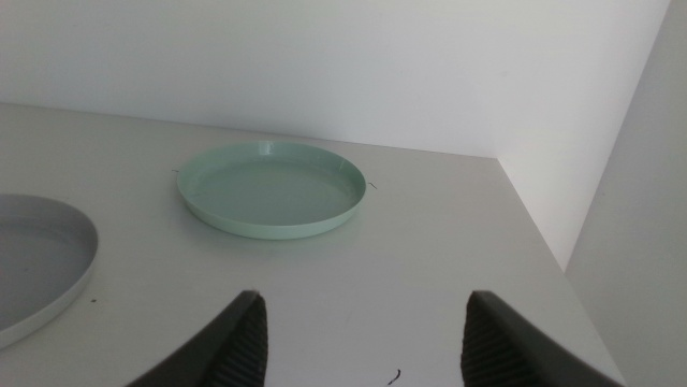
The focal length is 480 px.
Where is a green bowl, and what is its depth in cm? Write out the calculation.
Pixel: (274, 191)
Opposite edges: (177, 183), (363, 197)
Apparent span = √((363 − 177)² + (197 − 183)²) = 187 px
True span ≈ 17.9 cm
Depth = focal length × true span ÷ apparent span = 480 × 17.9 ÷ 187 = 45.9 cm
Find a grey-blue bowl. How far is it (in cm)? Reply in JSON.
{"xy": [32, 270], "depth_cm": 35.4}
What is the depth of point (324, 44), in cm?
58.8
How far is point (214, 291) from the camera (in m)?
0.355
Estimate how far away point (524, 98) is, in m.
0.610
